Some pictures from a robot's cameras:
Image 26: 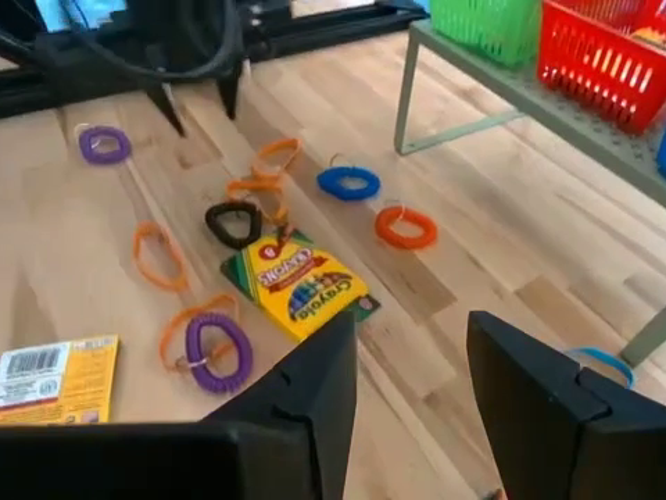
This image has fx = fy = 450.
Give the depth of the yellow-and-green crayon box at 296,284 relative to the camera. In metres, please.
0.356 m.
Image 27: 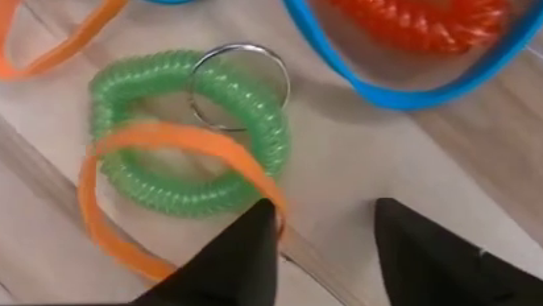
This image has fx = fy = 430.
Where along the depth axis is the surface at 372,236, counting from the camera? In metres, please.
0.105 m.
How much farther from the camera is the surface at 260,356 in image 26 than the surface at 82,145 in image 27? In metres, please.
0.204 m.
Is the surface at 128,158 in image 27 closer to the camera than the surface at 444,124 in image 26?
Yes.
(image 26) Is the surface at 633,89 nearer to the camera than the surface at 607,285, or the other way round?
The surface at 633,89.
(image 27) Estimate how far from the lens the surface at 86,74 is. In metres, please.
0.112 m.
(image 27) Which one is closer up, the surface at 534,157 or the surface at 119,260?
The surface at 534,157.
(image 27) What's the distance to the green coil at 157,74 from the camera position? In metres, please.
0.097 m.
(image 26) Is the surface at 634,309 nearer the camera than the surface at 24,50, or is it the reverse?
The surface at 634,309.
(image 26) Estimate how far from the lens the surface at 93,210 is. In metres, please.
0.426 m.
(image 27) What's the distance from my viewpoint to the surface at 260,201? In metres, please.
0.103 m.
